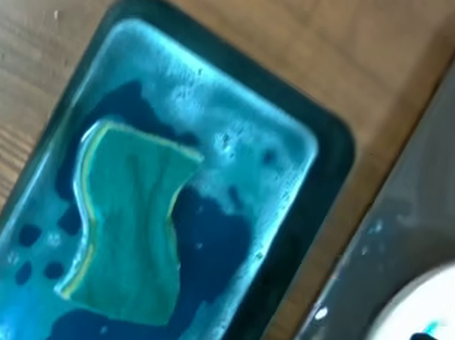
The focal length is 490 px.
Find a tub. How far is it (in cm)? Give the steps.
Position in the image: (299, 190)
Edges: (17, 186), (270, 318)
Size in the image = sqrt((270 - 17)**2 + (318 - 186)**2) = 285 px
Actual size ~ 20.1 cm
Distance = focal length * actual size / size in the image = 490 * 20.1 / 285 = 34.6 cm
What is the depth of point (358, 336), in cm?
38.9
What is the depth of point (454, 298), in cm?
40.4
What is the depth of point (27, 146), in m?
0.303
